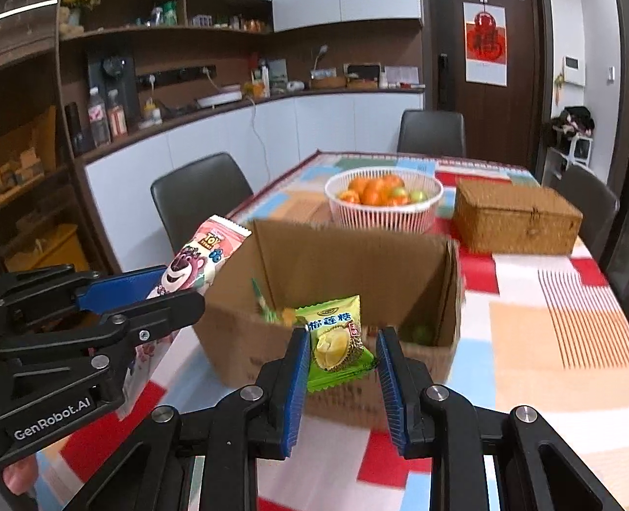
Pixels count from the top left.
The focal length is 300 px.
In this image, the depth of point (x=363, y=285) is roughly 34.1 cm.
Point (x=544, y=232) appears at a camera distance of 44.0 cm.
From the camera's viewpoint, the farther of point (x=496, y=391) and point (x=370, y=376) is point (x=496, y=391).
